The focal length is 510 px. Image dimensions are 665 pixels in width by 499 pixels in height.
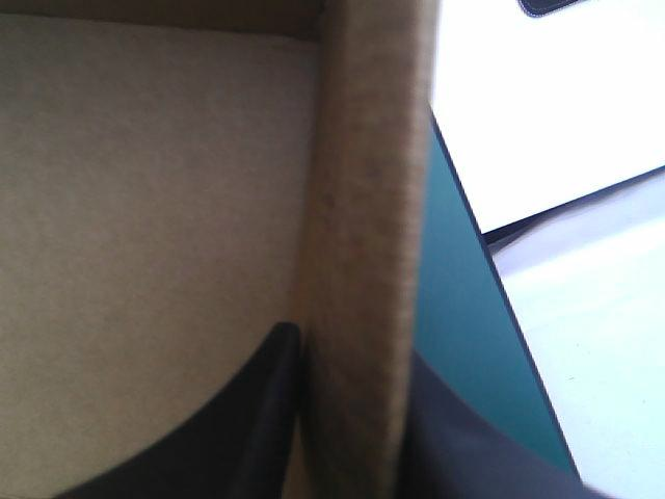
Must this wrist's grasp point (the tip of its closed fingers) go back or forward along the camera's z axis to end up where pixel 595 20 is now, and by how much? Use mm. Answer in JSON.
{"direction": "forward", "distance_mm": 200}

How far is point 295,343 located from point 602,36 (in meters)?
0.312

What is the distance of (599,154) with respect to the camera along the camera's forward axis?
321 mm

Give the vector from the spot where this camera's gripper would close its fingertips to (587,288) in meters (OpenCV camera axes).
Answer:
(0.155, 0.007, 0.195)

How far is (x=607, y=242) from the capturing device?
319 mm

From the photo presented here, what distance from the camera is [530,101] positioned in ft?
1.055

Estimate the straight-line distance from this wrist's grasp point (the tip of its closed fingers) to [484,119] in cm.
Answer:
24.0

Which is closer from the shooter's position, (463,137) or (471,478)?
(471,478)

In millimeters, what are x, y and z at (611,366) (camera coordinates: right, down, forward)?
(170, 86, 315)

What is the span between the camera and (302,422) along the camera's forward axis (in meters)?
0.119

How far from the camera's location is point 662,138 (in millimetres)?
321

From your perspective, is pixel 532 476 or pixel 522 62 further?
pixel 522 62

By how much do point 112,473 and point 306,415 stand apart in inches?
2.34

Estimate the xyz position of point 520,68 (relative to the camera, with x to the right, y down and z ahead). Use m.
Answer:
(0.117, -0.098, 0.322)

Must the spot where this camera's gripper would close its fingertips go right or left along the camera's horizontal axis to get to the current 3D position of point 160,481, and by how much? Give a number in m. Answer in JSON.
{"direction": "left", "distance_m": 0.021}

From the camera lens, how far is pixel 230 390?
87 mm

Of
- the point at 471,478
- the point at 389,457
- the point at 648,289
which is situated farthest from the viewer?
the point at 648,289

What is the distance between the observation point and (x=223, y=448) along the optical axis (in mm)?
70

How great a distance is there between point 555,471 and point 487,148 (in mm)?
274

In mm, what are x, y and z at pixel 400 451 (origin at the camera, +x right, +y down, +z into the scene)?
(11, 37, 85)

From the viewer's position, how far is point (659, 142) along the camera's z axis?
321 mm

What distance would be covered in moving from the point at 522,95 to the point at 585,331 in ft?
0.492

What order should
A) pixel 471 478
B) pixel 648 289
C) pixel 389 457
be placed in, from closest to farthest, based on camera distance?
pixel 471 478, pixel 389 457, pixel 648 289

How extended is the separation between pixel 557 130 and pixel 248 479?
312mm

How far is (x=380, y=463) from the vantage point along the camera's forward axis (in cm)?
8.7

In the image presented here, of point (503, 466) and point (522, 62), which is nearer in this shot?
point (503, 466)

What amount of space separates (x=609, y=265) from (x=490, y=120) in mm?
115
